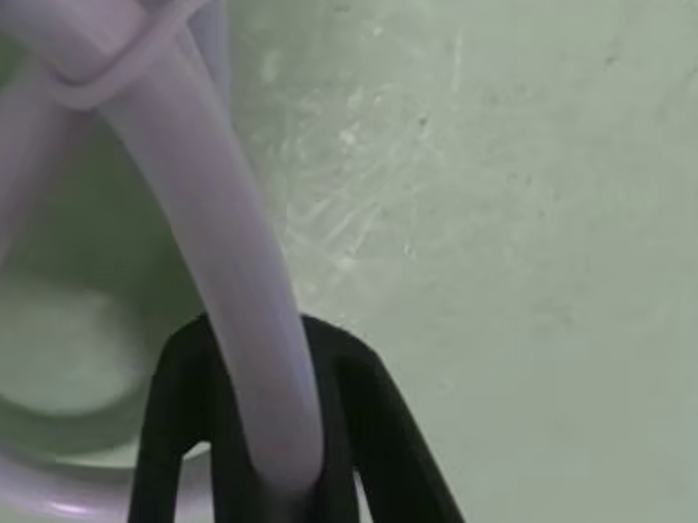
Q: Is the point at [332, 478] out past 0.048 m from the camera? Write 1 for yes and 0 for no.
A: 1
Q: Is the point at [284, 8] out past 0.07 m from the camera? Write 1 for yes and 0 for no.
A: 1
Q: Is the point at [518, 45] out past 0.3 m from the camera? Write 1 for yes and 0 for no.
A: 0
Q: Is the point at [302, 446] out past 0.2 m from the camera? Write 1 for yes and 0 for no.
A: 0
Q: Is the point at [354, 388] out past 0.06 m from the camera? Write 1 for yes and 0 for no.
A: 1
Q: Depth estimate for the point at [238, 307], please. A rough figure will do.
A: 10 cm.
